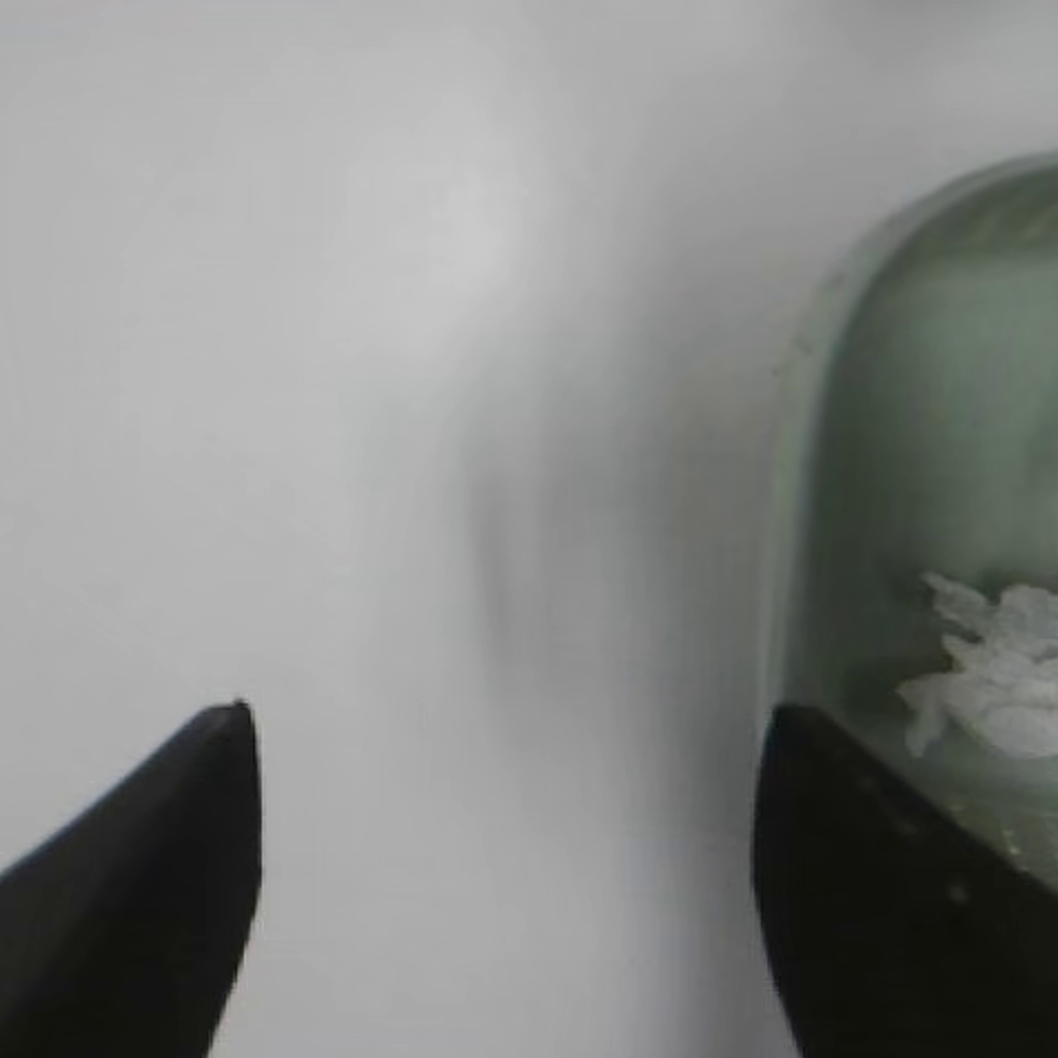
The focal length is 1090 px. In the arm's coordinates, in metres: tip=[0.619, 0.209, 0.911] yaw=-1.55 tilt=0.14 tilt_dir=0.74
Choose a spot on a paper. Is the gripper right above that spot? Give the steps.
Paper: at (1056, 668)
Where the gripper would land: (546, 482)
Offset right in the picture ≈ 0.115 m
Offset up in the picture ≈ -0.039 m
Picture right, in the arm's axes = (cos(yaw), sin(yaw)) = (cos(-1.55), sin(-1.55)) = (0.021, -1.000)
Picture up, in the arm's axes = (-sin(yaw), cos(yaw)) = (1.000, 0.021)
Move = offset right * picture right + offset up * picture up = 0.115 * (0.021, -1.000) + (-0.039) * (1.000, 0.021) = (-0.037, -0.116) m
Goal = tip + move = (0.619, 0.209) + (-0.037, -0.116) = (0.582, 0.093) m
Length of the move = sqrt((-0.037)^2 + (-0.116)^2) = 0.122 m
Lined up (within 0.02 m)? 0.122 >= 0.02, so no
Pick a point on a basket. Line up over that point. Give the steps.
Basket: at (923, 400)
Where the gripper would land: (546, 482)
Offset right in the picture ≈ 0.080 m
Offset up in the picture ≈ 0.020 m
Picture right, in the arm's axes = (cos(yaw), sin(yaw)) = (cos(-1.55), sin(-1.55)) = (0.021, -1.000)
Picture up, in the arm's axes = (-sin(yaw), cos(yaw)) = (1.000, 0.021)
Move = offset right * picture right + offset up * picture up = 0.080 * (0.021, -1.000) + 0.020 * (1.000, 0.021) = (0.022, -0.080) m
Goal = tip + move = (0.619, 0.209) + (0.022, -0.080) = (0.641, 0.129) m
Length of the move = sqrt(0.022^2 + (-0.080)^2) = 0.083 m
Lined up before the move (within 0.02 m)? 0.083 >= 0.02, so no
